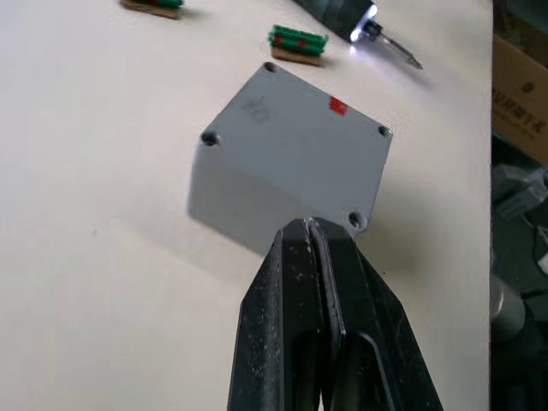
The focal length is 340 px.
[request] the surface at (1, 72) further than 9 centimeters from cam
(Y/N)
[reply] Y
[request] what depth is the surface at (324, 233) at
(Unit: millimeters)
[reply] 80
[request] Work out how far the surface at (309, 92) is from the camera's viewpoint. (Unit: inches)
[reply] 6.9
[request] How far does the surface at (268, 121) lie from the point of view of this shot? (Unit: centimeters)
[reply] 15.4
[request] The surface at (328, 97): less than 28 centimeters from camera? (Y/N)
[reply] Y
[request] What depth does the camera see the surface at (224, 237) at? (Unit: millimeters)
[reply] 179
